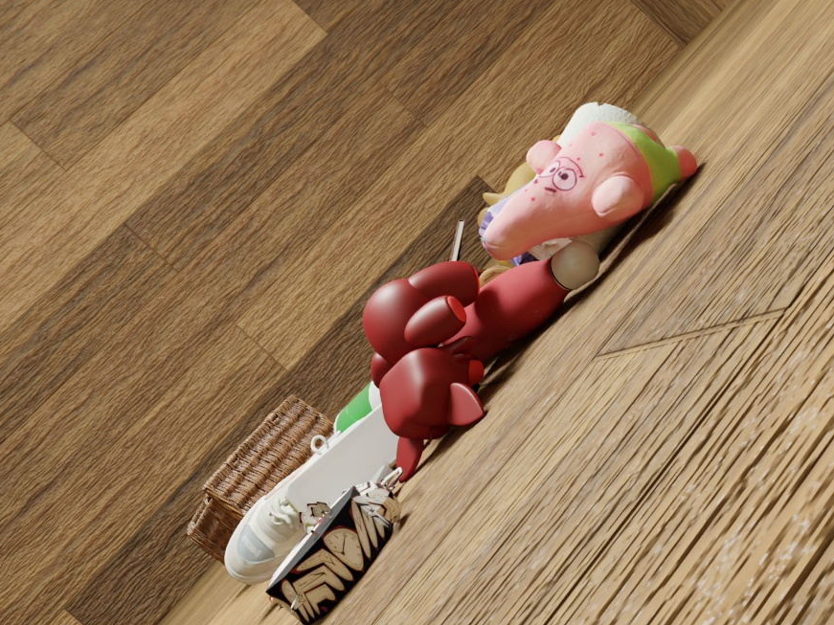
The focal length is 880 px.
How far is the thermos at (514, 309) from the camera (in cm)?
94.8
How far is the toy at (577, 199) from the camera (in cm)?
89.0
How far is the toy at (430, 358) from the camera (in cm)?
91.5
